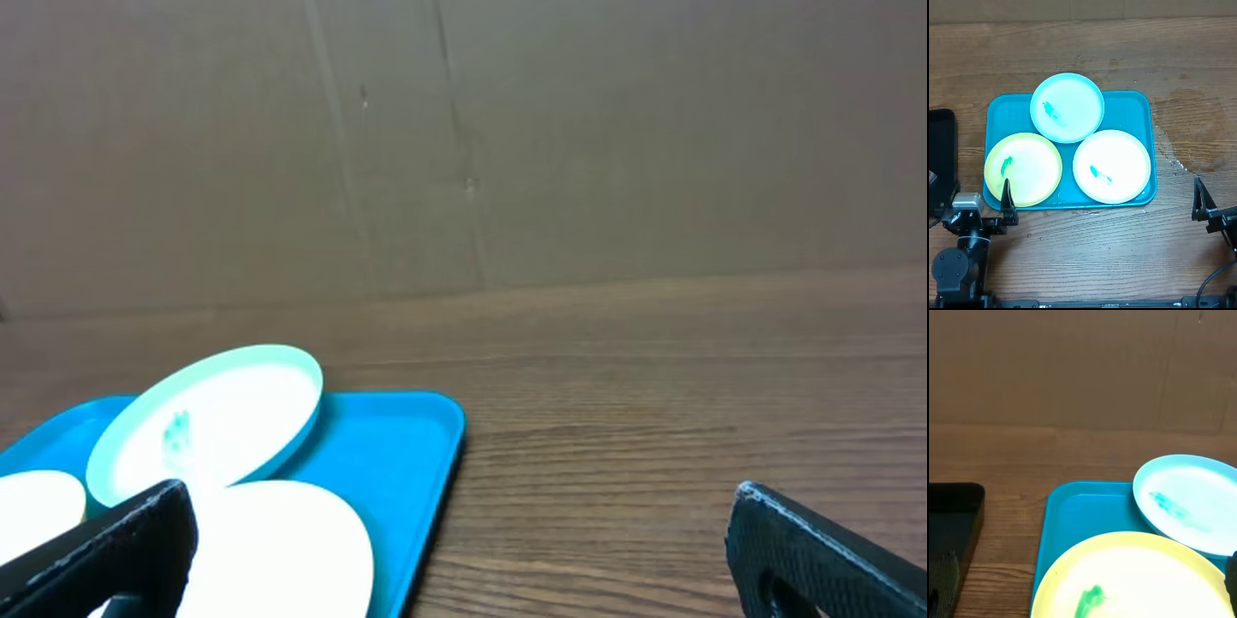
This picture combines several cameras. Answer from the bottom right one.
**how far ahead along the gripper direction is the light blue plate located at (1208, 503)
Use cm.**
25 cm in the pointing direction.

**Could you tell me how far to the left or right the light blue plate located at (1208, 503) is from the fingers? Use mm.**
160 mm to the right to line up with the light blue plate located at (1208, 503).

